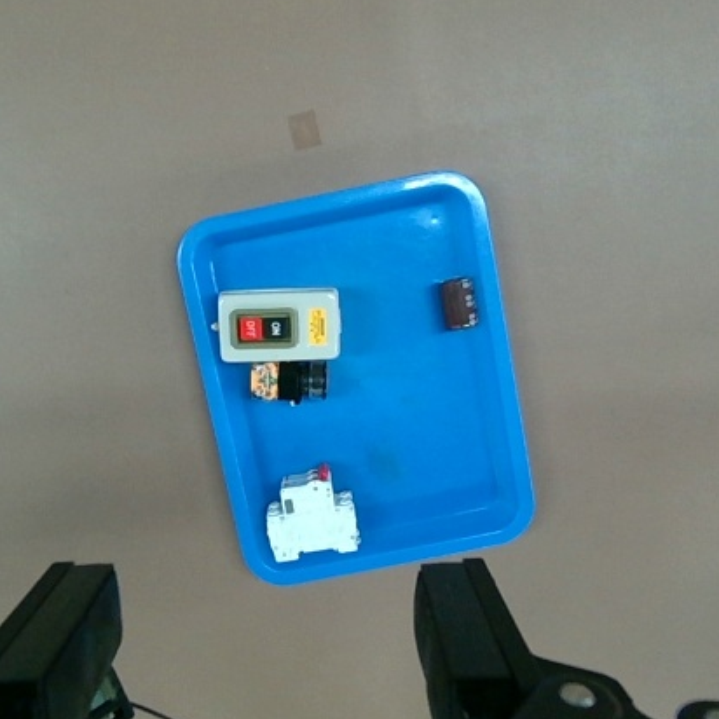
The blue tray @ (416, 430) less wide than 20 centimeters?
No.
